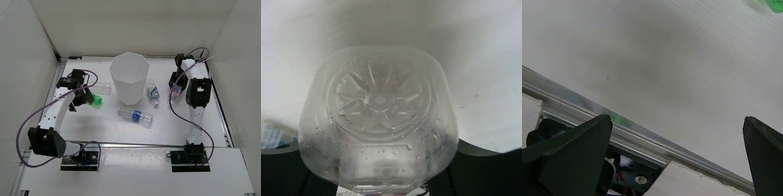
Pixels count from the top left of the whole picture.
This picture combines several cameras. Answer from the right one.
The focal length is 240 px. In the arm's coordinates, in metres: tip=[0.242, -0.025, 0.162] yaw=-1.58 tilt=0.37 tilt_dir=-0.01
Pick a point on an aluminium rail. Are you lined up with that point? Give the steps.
Aluminium rail: pixel (646, 137)
Spot straight below the gripper: (681, 43)
Offset right in the image ≈ -0.056 m
Offset up in the image ≈ -0.152 m
Image right, in the arm's axes = (cos(yaw), sin(yaw)) = (cos(-1.58), sin(-1.58)) = (-0.009, -1.000)
Image up, in the arm's axes = (-sin(yaw), cos(yaw)) = (1.000, -0.009)
Move = offset right · image right + offset up · image up = -0.056 · (-0.009, -1.000) + (-0.152) · (1.000, -0.009) = (-0.151, 0.057) m
Target = tip + move = (0.242, -0.025) + (-0.151, 0.057) = (0.091, 0.032) m
Distance to move = √((-0.151)² + 0.057²) = 0.161 m
Lined up (within 0.02 m)? 0.161 ≥ 0.02, so no
